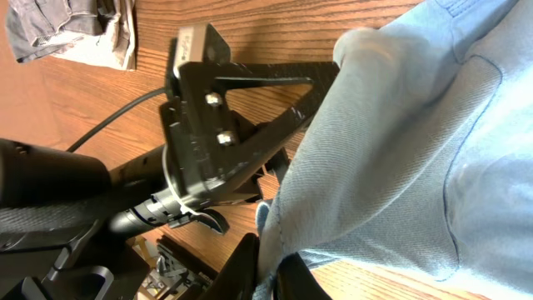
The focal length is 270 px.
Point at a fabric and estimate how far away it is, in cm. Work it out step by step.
Location: (454, 154)
Endpoints: (393, 22), (393, 267)
Size in pixels = 267 - 22 = 245 px
Real size ≈ 18.5 cm
Depth = focal length * real size / size in pixels = 270 * 18.5 / 245 = 20.4 cm
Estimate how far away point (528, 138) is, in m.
0.166
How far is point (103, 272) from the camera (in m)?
0.185
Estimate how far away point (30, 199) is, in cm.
12.7
